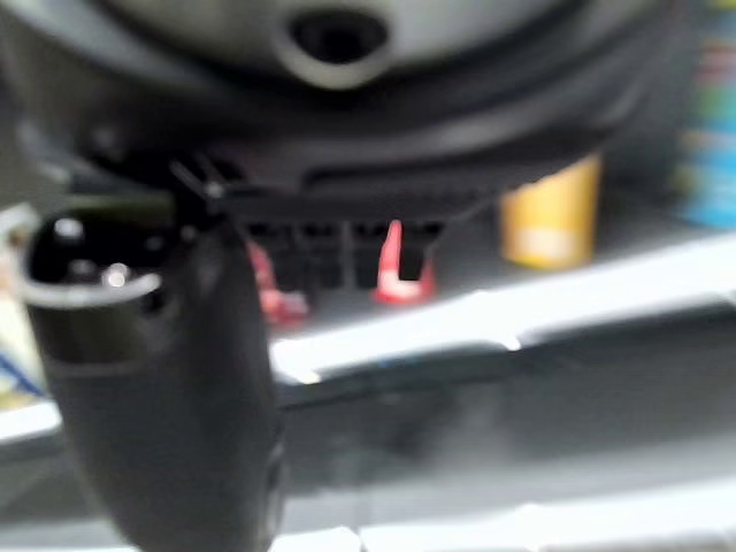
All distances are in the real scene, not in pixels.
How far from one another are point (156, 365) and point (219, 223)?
25 millimetres

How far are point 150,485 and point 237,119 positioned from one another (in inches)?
2.43

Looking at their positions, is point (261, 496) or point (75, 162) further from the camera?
point (261, 496)

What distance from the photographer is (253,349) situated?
7.4cm

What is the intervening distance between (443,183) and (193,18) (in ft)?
0.12

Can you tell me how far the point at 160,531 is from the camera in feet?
0.21

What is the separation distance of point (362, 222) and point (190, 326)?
0.117ft

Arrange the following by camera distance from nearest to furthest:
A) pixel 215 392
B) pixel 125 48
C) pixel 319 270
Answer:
pixel 125 48 → pixel 215 392 → pixel 319 270

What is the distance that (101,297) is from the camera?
4.6cm

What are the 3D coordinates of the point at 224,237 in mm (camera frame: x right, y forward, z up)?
(-26, 63, 9)

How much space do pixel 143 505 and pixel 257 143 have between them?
0.213 feet

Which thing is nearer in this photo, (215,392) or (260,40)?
(260,40)

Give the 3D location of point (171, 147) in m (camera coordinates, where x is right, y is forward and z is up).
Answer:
(-0.026, 0.046, 0.019)

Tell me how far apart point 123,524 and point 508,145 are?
92 millimetres

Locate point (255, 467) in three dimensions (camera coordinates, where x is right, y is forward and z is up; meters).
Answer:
(-0.024, 0.074, -0.038)

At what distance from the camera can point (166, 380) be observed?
0.180 feet

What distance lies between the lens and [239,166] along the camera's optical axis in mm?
49

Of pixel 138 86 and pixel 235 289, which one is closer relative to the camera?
pixel 138 86

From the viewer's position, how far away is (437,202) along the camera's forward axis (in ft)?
0.20

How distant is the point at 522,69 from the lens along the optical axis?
42 millimetres

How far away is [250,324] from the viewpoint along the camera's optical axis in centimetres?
7.3

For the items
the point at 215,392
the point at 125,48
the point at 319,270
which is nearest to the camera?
the point at 125,48

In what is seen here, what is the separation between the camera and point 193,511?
65 millimetres
